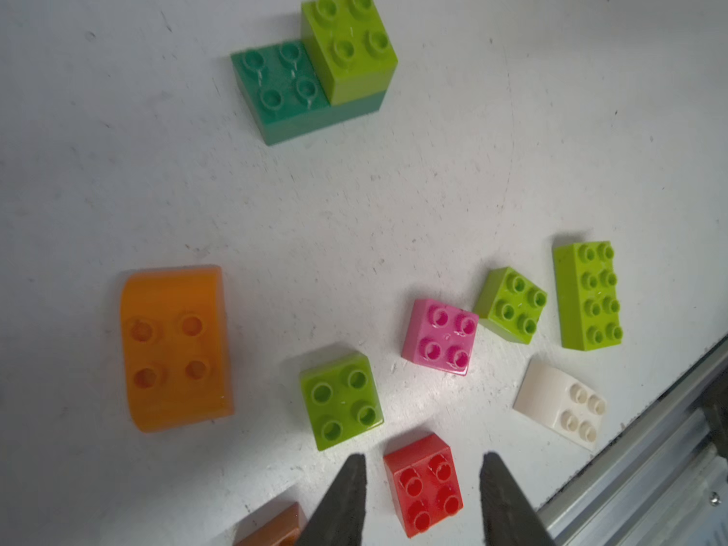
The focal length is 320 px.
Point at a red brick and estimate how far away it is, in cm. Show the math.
Position in the image: (425, 486)
Edges: (392, 493), (457, 476)
Span in the image = sqrt((457 - 392)**2 + (493 - 476)**2) = 67 px
True span ~ 3.4 cm
Distance = focal length * true span / span in the image = 320 * 3.4 / 67 = 16.2 cm
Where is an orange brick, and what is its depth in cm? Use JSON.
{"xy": [175, 348], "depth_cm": 13.0}
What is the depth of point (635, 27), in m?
0.264
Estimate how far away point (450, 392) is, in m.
0.191
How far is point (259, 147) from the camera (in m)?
0.164
